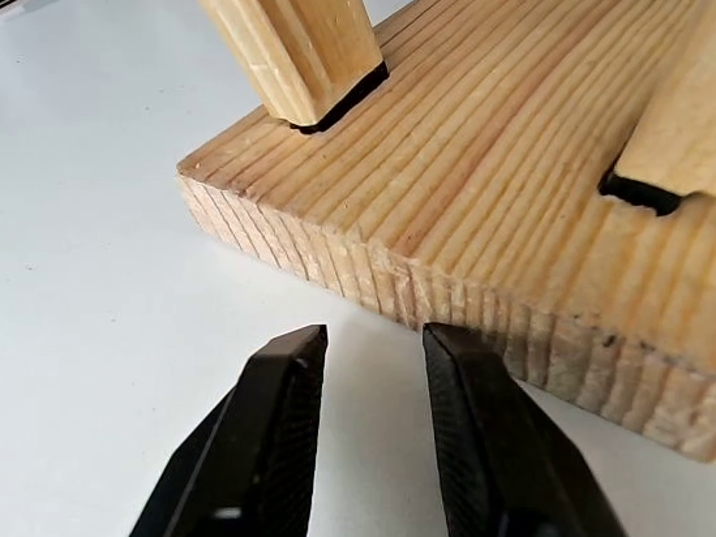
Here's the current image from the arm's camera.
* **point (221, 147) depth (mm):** 148
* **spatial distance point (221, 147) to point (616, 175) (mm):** 124
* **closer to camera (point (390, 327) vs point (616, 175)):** point (616, 175)
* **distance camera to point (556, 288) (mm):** 84
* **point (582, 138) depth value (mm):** 116
